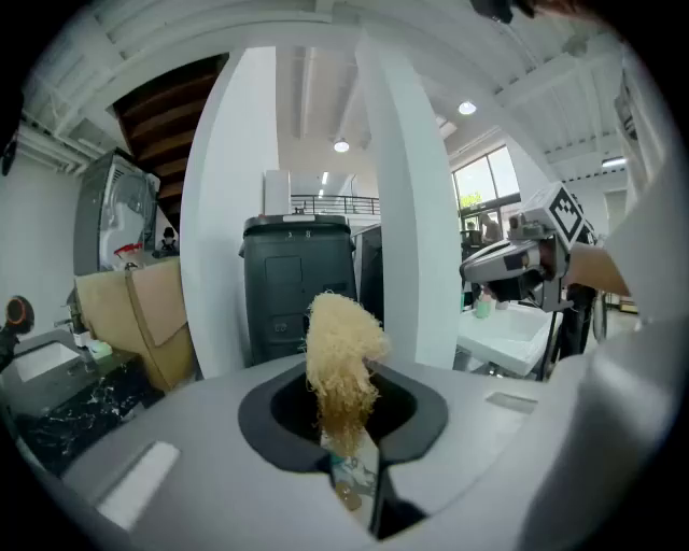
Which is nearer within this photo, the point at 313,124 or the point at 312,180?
the point at 313,124

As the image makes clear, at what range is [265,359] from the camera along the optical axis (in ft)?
2.236

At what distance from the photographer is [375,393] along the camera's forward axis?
7.8 cm

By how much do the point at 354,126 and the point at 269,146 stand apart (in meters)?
3.537

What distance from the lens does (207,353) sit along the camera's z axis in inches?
21.47

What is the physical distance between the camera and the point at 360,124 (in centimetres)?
373.6

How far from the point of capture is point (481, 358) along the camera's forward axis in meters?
0.450

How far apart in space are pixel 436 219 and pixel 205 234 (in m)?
0.906

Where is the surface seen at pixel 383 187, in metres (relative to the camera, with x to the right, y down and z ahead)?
(0.188, -0.364, 0.637)

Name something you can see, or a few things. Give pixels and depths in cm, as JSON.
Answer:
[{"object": "white column", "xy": [405, 203], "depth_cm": 50.6}]

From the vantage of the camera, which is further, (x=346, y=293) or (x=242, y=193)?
(x=242, y=193)

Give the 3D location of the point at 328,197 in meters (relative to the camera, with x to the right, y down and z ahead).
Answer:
(-0.392, -2.684, 5.474)

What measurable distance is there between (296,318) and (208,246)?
0.510 m

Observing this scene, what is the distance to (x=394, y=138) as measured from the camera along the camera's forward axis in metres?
0.493

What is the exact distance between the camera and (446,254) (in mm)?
497

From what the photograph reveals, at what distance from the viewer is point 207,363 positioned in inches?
21.46

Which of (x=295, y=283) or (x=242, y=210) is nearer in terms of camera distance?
(x=295, y=283)

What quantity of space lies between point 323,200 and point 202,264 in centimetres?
553.9
